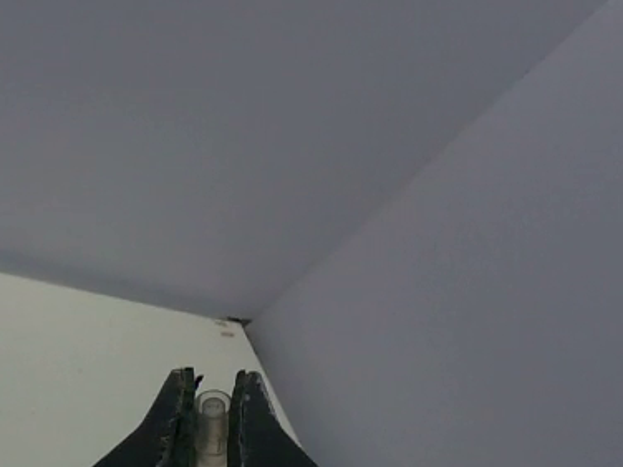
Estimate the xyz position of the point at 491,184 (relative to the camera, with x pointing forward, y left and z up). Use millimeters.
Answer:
(858, -231, 62)

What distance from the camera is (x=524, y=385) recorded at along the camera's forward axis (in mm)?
768

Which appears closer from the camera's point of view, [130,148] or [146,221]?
[130,148]

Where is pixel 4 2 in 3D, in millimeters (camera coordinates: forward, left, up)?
(470, 226, 170)

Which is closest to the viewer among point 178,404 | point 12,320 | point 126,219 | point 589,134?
point 178,404

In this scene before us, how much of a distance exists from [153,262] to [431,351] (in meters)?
0.372

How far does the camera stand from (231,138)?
2.257 feet

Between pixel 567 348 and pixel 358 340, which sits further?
pixel 358 340

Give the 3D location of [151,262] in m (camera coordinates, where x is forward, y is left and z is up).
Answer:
(0.774, 0.194, -0.035)

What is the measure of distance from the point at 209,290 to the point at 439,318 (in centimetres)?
31.0

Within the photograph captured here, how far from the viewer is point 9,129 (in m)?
0.546

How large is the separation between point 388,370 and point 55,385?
44.4 centimetres

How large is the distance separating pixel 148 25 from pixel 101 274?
12.42 inches

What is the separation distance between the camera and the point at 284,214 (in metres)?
0.836

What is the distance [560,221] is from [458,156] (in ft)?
0.542

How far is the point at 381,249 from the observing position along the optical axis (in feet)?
3.015

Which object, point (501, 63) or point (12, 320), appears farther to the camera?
point (501, 63)

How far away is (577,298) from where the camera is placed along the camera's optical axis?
765 millimetres

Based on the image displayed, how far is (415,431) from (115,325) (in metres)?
0.400

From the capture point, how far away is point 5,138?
0.551 metres

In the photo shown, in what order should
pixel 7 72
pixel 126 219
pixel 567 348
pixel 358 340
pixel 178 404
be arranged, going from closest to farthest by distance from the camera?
pixel 178 404, pixel 7 72, pixel 126 219, pixel 567 348, pixel 358 340

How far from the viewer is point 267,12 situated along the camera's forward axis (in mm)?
595

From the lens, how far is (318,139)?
0.762 metres
